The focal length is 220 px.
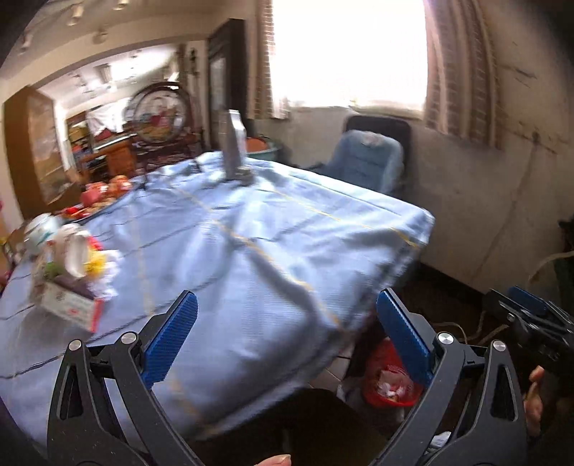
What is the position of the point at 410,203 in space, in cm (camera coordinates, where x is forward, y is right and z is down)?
(107.2, 66.9, -14.6)

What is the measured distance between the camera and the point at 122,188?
537 millimetres

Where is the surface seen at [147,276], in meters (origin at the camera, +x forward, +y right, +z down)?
(0.258, -0.195, 0.064)

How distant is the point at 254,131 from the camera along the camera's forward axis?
6.206 ft

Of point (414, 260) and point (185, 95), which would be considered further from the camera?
point (185, 95)

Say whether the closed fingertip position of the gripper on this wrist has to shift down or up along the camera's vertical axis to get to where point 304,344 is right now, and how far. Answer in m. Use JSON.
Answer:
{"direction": "down", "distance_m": 0.063}

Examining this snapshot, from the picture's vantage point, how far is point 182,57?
7.922 ft

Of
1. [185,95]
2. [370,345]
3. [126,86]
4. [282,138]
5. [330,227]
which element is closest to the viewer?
[330,227]

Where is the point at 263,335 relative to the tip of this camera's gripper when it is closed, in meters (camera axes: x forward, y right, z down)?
(0.042, -0.020, 0.055)

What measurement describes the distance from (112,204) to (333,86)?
4.234ft

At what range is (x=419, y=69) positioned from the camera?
0.694 meters

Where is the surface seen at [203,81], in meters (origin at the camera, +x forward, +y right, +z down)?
(1.957, -0.956, -1.682)

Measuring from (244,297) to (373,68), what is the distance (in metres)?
1.247

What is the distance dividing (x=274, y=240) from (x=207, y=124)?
2.412 metres

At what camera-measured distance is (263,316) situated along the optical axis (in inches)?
7.47

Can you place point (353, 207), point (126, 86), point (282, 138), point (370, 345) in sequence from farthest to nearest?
point (126, 86), point (282, 138), point (370, 345), point (353, 207)

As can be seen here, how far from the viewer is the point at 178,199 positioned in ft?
1.641

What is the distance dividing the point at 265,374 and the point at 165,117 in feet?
2.617

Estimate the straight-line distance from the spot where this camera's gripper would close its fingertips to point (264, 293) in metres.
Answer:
0.092

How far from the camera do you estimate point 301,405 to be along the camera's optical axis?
0.325 m

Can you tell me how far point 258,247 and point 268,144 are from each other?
4.873 ft

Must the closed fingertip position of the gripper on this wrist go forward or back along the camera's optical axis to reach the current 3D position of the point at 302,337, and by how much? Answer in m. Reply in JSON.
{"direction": "forward", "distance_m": 0.043}

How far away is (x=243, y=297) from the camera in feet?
0.693

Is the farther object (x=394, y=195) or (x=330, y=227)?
(x=394, y=195)

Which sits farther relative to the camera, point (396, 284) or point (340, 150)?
point (340, 150)

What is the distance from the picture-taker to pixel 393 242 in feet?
0.876

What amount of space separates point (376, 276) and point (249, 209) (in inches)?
9.81
